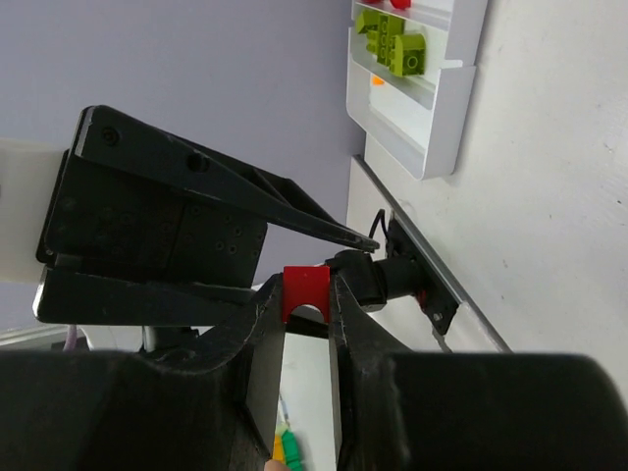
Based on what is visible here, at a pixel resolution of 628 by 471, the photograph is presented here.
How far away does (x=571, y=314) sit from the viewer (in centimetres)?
33.4

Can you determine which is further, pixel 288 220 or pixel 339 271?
pixel 339 271

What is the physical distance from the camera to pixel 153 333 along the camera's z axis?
1.332ft

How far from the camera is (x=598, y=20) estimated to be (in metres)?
0.267

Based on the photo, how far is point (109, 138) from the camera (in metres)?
0.144

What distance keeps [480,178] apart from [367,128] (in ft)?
0.771

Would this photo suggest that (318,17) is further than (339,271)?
Yes

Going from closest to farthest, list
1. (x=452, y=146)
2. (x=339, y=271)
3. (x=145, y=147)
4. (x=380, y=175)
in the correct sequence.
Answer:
(x=145, y=147), (x=452, y=146), (x=339, y=271), (x=380, y=175)

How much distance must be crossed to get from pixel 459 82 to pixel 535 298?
23.0cm

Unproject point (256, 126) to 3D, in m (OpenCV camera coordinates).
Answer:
(-0.117, -0.193, 0.693)

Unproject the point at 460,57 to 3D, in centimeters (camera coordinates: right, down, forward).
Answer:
(13.9, -17.6, 38.2)

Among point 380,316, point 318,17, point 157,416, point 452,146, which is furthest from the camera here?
point 380,316

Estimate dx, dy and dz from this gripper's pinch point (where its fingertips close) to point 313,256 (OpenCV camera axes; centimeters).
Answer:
(-1.5, 3.7, 77.7)

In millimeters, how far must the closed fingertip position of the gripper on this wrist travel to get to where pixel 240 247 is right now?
68

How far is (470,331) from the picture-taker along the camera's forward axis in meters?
0.484

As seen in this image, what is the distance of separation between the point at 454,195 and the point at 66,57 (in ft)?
1.878

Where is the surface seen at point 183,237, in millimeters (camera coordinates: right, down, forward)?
(-65, 2, 180)

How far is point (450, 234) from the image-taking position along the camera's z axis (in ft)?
1.634

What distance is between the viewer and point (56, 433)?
30 millimetres

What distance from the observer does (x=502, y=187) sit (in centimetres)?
39.0

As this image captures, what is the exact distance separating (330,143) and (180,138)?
0.608 m

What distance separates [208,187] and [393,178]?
1.669ft

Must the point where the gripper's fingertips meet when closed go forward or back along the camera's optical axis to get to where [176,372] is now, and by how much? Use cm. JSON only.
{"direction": "back", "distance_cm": 11.6}

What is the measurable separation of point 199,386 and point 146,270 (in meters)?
0.144

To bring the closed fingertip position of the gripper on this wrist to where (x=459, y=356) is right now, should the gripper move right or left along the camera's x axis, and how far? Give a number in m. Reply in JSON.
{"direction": "right", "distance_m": 0.017}

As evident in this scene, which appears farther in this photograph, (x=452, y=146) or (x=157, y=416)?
(x=452, y=146)

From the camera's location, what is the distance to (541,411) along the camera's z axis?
0.031m
